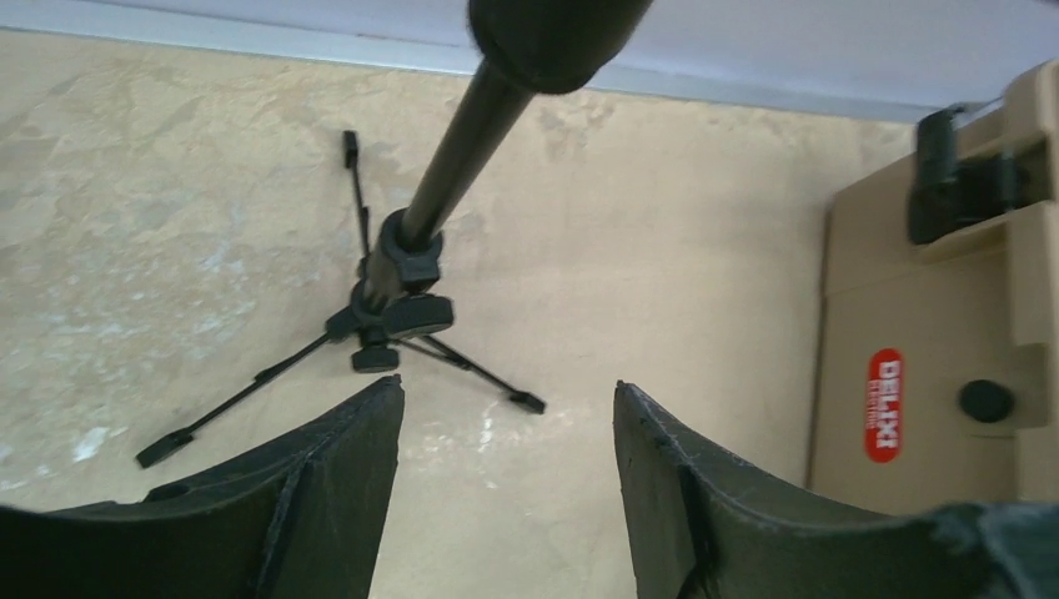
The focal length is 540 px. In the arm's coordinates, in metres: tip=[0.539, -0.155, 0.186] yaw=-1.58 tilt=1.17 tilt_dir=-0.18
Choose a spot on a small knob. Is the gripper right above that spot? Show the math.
Small knob: pixel (987, 398)
Going straight down, the gripper lands at: (408, 430)
Gap right in the picture ≈ 0.292 m
Gap up in the picture ≈ 0.016 m
Picture right, in the arm's axes = (cos(yaw), sin(yaw)) = (cos(-1.58), sin(-1.58)) = (-0.009, -1.000)
Picture up, in the arm's axes = (-sin(yaw), cos(yaw)) = (1.000, -0.009)
Move = gap right × picture right + gap up × picture up = 0.292 × (-0.009, -1.000) + 0.016 × (1.000, -0.009) = (0.013, -0.292) m
Goal = tip + move = (0.539, -0.155) + (0.013, -0.292) = (0.552, -0.447) m
Length of the move = √(0.013² + (-0.292)²) = 0.292 m
Lined up (within 0.02 m)? 0.292 ≥ 0.02, so no
